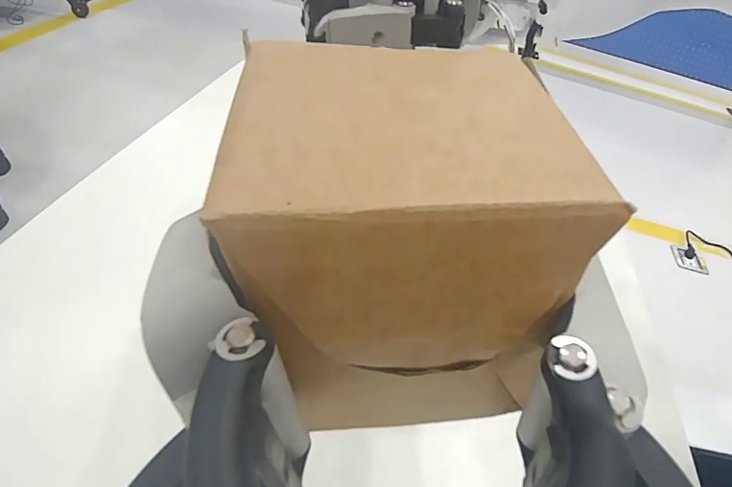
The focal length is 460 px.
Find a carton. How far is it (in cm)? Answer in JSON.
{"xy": [400, 181], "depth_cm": 8.2}
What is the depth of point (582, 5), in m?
0.356
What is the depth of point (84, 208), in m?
0.410
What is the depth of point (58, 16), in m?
2.105
